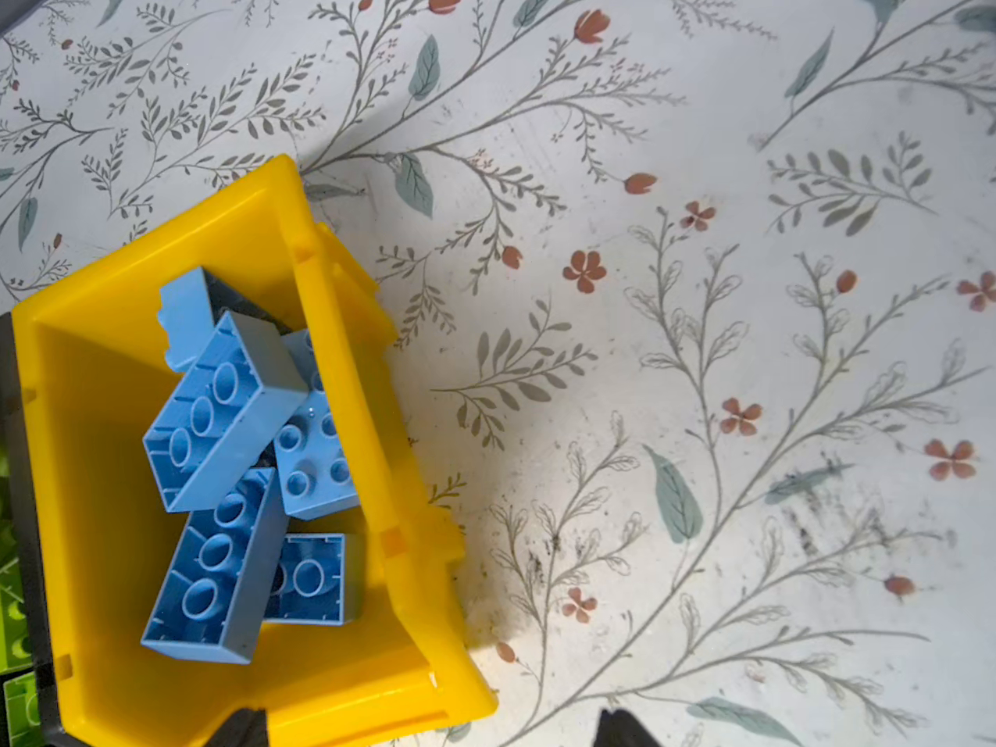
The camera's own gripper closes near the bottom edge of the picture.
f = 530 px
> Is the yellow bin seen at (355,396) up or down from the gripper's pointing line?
Up
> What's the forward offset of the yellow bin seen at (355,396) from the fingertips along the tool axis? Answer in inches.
3.2 inches
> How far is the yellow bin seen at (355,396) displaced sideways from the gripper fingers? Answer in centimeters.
Left: 2.5 centimeters
